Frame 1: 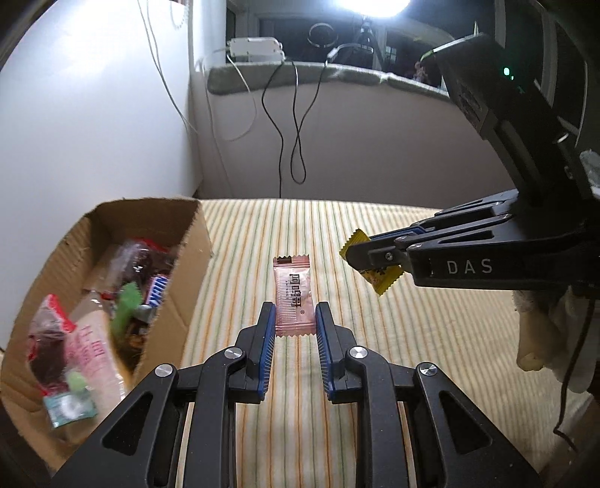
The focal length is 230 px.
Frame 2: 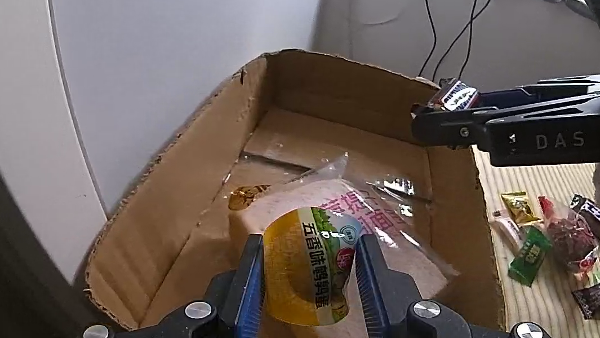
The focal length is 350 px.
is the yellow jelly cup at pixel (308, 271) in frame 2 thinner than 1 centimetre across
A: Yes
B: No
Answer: B
